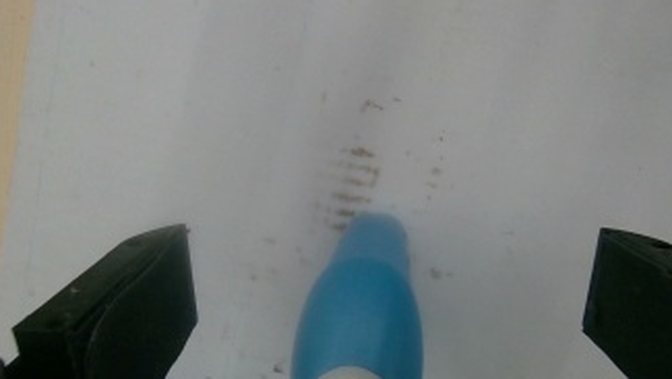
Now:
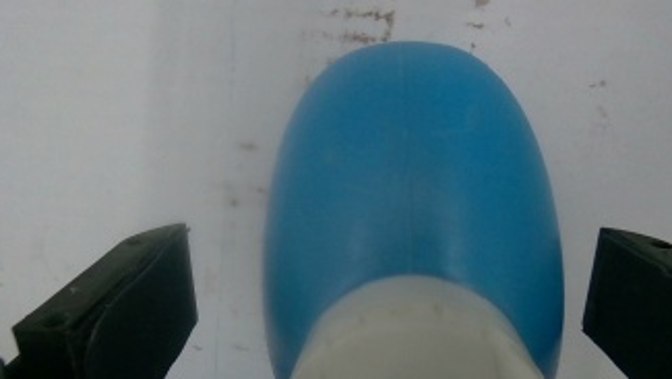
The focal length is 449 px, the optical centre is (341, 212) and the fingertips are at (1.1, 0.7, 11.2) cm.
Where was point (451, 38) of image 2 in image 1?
[415, 189]
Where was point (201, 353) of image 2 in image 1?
out of view
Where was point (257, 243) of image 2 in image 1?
[265, 308]
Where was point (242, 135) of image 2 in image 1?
[267, 233]
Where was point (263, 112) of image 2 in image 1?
[284, 220]
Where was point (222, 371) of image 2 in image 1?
out of view
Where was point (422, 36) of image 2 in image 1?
[397, 185]
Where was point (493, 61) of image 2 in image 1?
[440, 209]
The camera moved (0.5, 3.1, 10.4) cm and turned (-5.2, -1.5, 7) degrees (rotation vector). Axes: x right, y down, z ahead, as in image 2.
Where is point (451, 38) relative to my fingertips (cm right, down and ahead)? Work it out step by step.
Same point in image 1: (415, 189)
Lens distortion: small
With the camera's turn undone = (415, 189) rotated by (5.2, 1.5, -7) degrees = (422, 138)
Parallax in y = 138 - 38 = 100 px
Pixels from centre = 138 - 212 = -74 px
Depth = (focal length × move down - pixels from centre × move ahead) / parallax = (449 × 3.1 - (-74) × 10.4) / 100 = (1391.9 - (-769.6)) / 100 = 2161.5 / 100 = 21.6 cm
Right of the camera = (x - centre x) × depth / focal length = (451 - 341) × 21.6 / 449 = 5.3 cm
Down from the camera = (y - centre y) × depth / focal length = (38 - 212) × 21.6 / 449 = -8.4 cm
From the fingertips = (right, down, depth) - fingertips = (5.3, -8.4, 21.6) - (1.1, 0.7, 11.2) = (4.2, -9.1, 10.4) cm
If I closed now, would that point be between the fingertips? no
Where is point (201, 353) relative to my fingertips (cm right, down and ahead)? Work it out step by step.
Same point in image 1: out of view, so can't triangulate
Depth by eye ≈ 26.5 cm
Right of the camera = (x - centre x) × depth / focal length = (201 - 341) × 26.5 / 449 = -8.3 cm
Down from the camera = (y - centre y) × depth / focal length = (353 - 212) × 26.5 / 449 = 8.3 cm
From the fingertips = (right, down, depth) - fingertips = (-8.3, 8.3, 26.5) - (1.1, 0.7, 11.2) = (-9.4, 7.6, 15.3) cm
If I closed now, would that point be between the fingertips? no
